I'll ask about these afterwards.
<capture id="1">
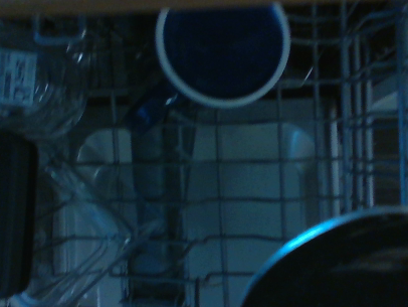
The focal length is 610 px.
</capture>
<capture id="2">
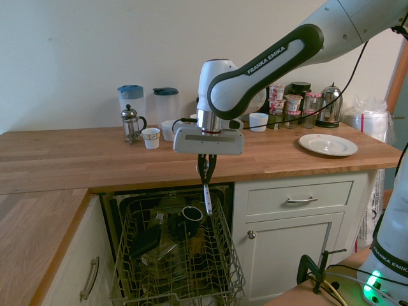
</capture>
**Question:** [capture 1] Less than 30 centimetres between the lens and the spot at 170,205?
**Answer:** no

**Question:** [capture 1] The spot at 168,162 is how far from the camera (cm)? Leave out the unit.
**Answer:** 49.4

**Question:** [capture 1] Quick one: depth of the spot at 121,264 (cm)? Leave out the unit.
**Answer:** 50.0

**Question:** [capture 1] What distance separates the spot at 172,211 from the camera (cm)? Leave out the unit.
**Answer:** 49.4

